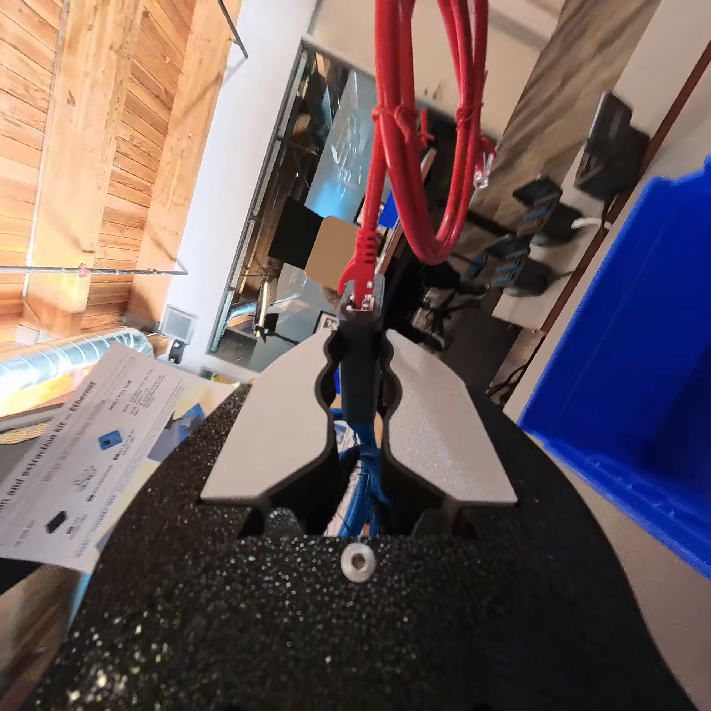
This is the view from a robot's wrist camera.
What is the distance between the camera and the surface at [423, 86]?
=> It's about 3.31 m away.
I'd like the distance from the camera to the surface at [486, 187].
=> Close to 3.30 m.
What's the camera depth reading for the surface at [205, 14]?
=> Roughly 2.99 m from the viewpoint.
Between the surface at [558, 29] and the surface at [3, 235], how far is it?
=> It's about 5.33 m.
